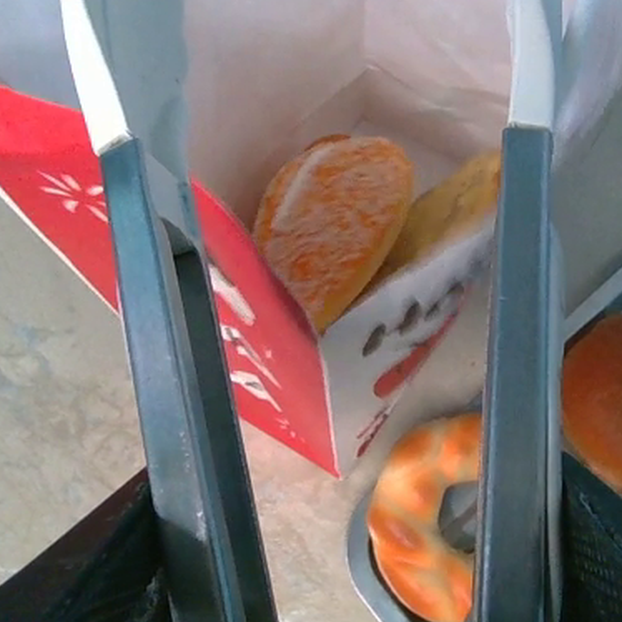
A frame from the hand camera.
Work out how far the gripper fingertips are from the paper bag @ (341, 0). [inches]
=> 10.6 in
